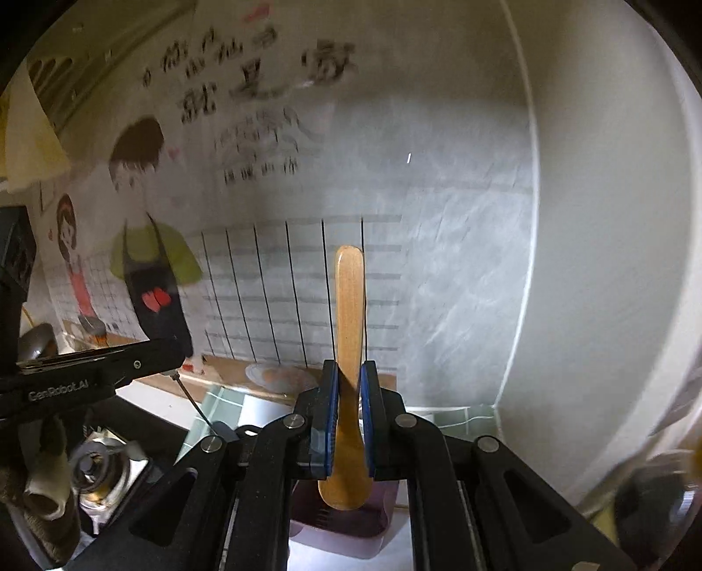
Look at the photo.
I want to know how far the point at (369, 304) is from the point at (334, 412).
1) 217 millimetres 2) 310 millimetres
1)
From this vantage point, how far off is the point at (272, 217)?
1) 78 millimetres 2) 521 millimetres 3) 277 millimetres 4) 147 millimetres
3)
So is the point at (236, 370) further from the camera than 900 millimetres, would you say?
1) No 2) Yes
1)
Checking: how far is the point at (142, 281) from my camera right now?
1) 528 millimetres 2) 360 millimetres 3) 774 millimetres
2)
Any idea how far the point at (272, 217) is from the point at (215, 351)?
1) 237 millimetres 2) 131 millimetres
1)
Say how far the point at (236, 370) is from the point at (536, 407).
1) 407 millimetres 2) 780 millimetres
1)
